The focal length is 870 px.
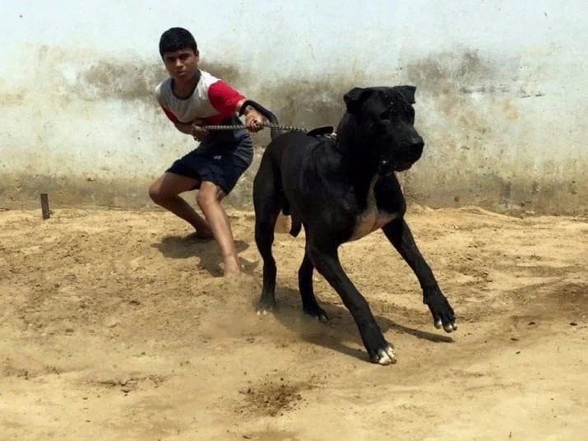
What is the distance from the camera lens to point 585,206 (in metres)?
7.36

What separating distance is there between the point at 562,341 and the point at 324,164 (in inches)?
59.9

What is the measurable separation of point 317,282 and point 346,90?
225cm

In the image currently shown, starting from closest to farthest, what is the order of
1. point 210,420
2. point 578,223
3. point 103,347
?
point 210,420
point 103,347
point 578,223

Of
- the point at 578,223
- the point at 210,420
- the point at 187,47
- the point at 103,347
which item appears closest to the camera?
the point at 210,420

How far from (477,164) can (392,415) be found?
13.9 ft

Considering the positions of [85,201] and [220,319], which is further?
[85,201]

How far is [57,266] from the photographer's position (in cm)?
608

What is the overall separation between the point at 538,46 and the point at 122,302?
4.16 meters

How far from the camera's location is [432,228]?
22.7 ft

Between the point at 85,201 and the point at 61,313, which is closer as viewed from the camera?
the point at 61,313

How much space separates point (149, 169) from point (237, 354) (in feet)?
11.3

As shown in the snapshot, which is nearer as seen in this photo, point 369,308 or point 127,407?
point 127,407

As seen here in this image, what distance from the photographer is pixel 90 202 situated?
777 centimetres

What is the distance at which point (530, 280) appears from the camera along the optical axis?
223 inches

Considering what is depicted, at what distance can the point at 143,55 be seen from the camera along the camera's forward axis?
298 inches

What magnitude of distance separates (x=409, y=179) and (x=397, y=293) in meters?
2.15

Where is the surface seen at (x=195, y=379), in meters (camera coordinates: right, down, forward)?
(-0.48, 0.78, 4.26)

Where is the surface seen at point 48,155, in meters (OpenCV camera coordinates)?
(-2.20, -0.59, 7.77)

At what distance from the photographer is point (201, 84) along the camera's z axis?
588 cm

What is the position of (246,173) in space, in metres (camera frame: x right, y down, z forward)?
(-0.42, -0.41, 7.59)

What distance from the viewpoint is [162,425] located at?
3.70 metres

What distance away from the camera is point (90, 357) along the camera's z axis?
15.4 ft
